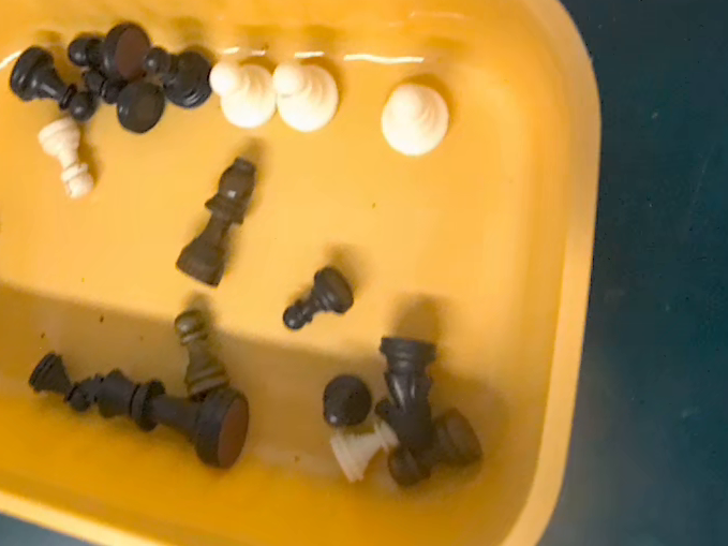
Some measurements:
distance from camera to point (514, 488): 0.201 meters
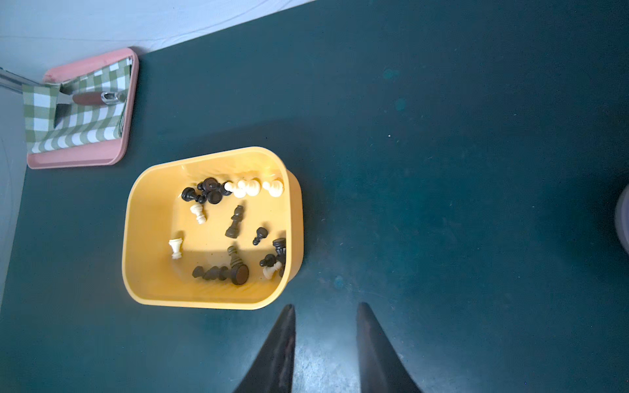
distance from camera to point (200, 215): 0.335 meters
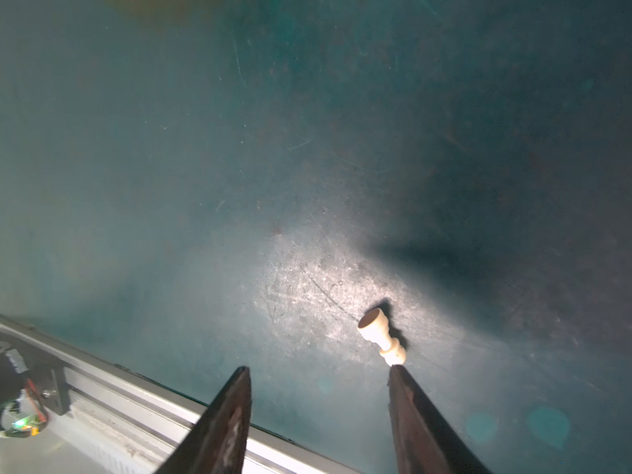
distance from camera to point (328, 61): 0.136 meters
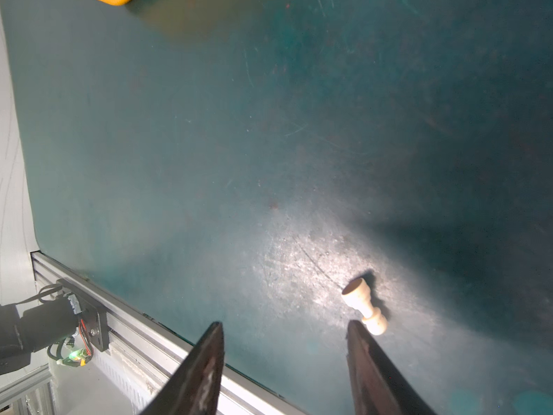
distance from camera to point (134, 403): 0.341 meters
